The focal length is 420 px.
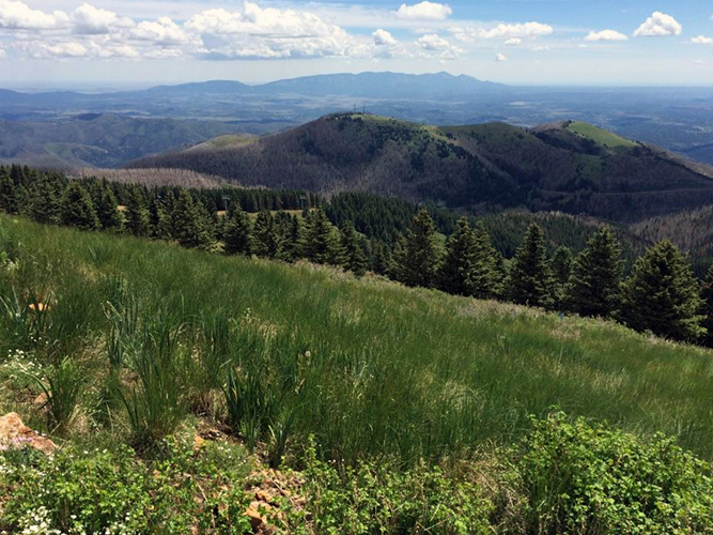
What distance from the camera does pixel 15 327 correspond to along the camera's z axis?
12.0 ft

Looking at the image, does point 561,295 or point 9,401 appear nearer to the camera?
point 9,401

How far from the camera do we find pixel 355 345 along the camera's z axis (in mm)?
4546

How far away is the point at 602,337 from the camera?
1190cm

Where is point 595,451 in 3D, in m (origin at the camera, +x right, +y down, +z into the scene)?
(1.55, 1.19, 2.74)

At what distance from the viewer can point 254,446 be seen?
306 cm

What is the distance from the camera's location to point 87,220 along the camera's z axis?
5014 cm

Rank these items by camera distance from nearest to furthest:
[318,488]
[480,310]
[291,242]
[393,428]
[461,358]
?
[318,488] → [393,428] → [461,358] → [480,310] → [291,242]

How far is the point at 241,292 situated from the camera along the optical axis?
591 cm

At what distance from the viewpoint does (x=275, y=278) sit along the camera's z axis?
809 cm

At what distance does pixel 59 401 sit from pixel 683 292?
43.3 meters

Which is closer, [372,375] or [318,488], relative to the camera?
[318,488]

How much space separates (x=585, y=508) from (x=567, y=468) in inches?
13.4

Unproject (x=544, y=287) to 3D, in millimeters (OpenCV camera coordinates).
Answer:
(21037, 2237, 47344)

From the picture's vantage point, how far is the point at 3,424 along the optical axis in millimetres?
2538

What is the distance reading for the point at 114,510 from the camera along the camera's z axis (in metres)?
1.92

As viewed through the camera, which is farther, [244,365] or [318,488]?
[244,365]

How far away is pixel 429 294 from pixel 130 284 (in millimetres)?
13117

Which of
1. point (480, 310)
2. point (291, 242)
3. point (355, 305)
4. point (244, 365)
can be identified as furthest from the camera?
point (291, 242)

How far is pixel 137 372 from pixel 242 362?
82cm

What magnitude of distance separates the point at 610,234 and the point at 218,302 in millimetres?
46681

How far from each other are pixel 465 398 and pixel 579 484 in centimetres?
134

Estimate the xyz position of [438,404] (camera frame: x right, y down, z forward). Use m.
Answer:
(0.70, 1.16, 3.58)
